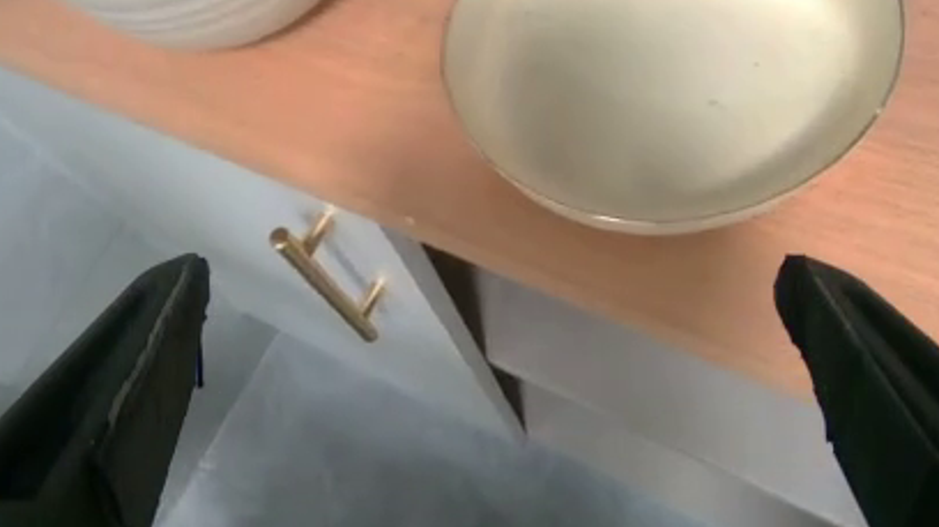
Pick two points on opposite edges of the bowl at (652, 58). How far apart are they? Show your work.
True size ≈ 13.7 cm
Endpoints: (443, 58), (898, 58)
Size in the image = 898 - 443 = 455 px
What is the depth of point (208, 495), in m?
1.064
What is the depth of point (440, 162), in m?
0.258
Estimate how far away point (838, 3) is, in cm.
24.0
